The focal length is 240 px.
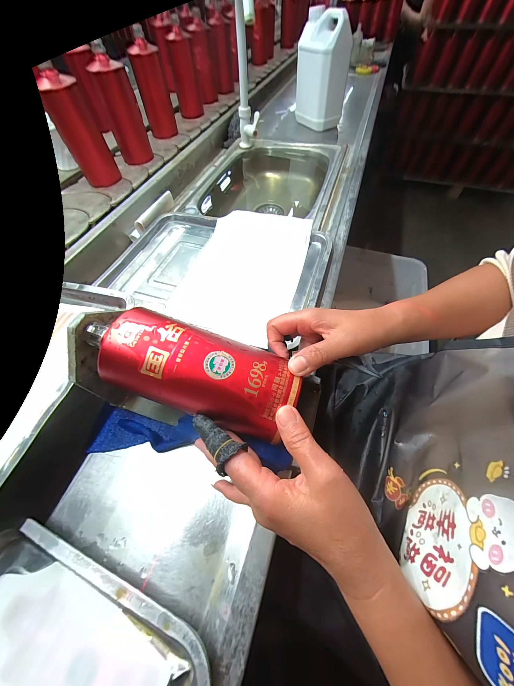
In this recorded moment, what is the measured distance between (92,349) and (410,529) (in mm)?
333

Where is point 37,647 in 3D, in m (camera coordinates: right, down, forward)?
(-0.187, 0.260, 0.204)

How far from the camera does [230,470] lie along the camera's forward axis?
18.1 cm

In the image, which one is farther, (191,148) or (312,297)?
(191,148)

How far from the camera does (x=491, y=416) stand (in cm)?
16.8

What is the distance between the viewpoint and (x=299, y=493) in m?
0.17

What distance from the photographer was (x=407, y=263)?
1.07 meters

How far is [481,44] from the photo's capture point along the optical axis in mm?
1285

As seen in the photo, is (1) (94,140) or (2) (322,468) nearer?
(2) (322,468)

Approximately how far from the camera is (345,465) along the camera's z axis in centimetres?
29.2

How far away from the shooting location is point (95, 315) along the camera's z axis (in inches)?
9.67

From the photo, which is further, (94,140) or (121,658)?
(94,140)

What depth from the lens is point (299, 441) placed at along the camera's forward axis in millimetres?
178

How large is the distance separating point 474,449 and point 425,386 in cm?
6.0

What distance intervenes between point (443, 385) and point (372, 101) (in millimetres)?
1179

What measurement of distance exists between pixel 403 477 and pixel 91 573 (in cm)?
29.3

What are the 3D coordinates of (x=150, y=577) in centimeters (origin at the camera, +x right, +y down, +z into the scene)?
(-10.0, 22.0, 22.5)

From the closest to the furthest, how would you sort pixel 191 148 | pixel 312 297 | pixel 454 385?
pixel 454 385 < pixel 312 297 < pixel 191 148

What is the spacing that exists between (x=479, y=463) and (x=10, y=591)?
0.42 m

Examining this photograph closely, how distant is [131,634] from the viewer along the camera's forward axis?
203 millimetres

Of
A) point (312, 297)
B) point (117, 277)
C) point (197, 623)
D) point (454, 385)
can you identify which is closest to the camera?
point (454, 385)

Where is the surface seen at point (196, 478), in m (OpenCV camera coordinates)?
(-0.069, 0.155, 0.273)

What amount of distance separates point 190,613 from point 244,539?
0.226 feet
